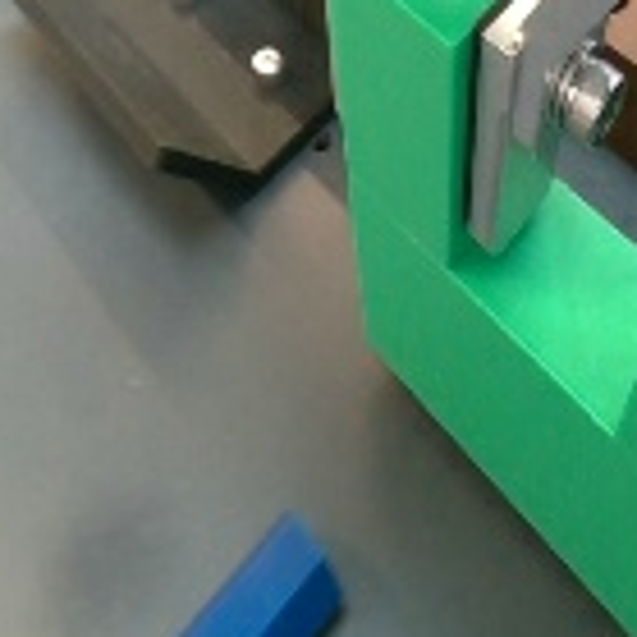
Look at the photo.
Am I right that the surface at (593, 71) is closer to the camera than the surface at (236, 520), or not? True or false?
True
which is nearer, the surface at (268, 410) or the surface at (570, 620)
Reply in plain English.
Between the surface at (268, 410) and the surface at (570, 620), the one more in the foreground is the surface at (570, 620).
Estimate how far from the lens the surface at (446, 602) is. [meters] Roughly is fine. Reply in plain English.
The z-distance from the camera to the surface at (446, 602) is 0.18 m.
Assess if the surface at (451, 538) is at a larger distance from the camera than the surface at (465, 245). True or false?
True
How far would I have to move to get from the surface at (451, 538) to the surface at (570, 620) in a straight line? [meters] Roughly is fine. Reply in plain English.
The estimated distance from the surface at (570, 620) to the surface at (451, 538) is 0.03 m.
